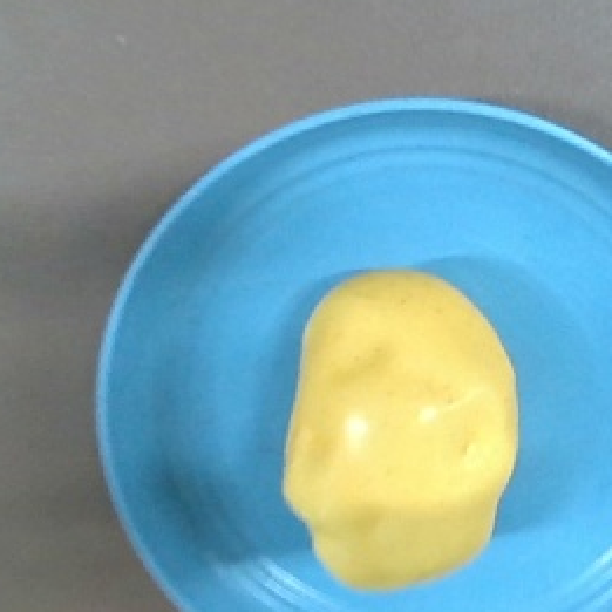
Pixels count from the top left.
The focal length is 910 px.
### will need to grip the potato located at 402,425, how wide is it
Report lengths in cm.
About 6.3 cm, judging by the image.

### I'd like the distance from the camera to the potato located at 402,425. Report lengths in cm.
It's roughly 23.9 cm from the lens.

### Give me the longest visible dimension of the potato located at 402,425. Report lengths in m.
I'd put the potato located at 402,425 at 0.091 m.

